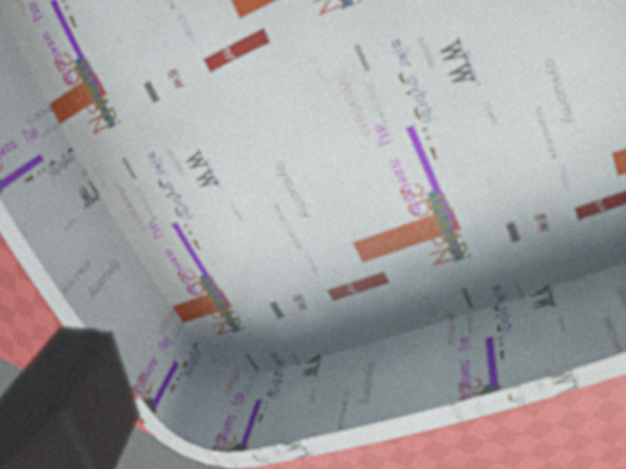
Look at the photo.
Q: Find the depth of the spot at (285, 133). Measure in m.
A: 0.176 m.
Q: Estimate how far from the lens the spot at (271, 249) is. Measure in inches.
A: 7.7 in.
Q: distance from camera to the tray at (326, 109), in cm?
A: 17.0 cm.
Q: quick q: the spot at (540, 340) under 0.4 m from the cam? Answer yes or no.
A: Yes.
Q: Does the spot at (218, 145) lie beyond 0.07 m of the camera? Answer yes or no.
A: Yes.
